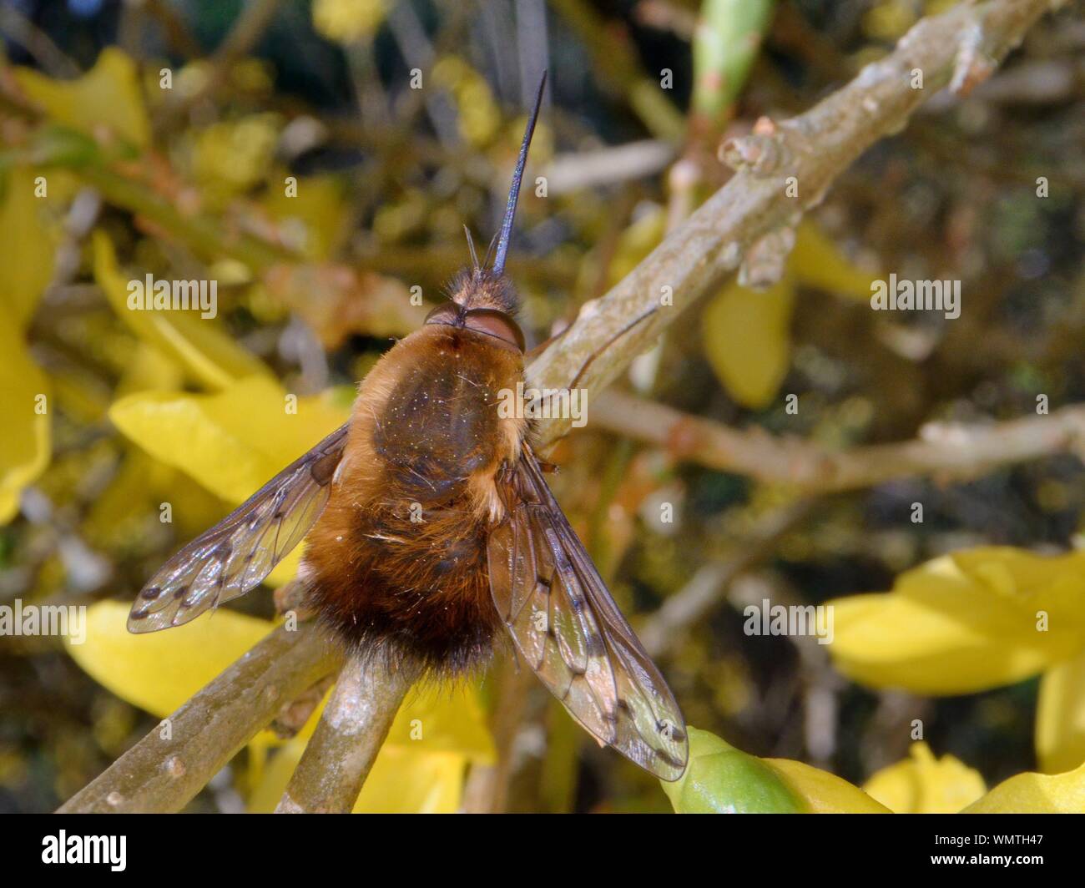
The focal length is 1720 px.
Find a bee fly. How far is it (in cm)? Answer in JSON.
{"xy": [454, 542], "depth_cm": 4.5}
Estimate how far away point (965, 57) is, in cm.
4.9
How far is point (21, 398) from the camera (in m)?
0.06
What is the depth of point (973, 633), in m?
0.05
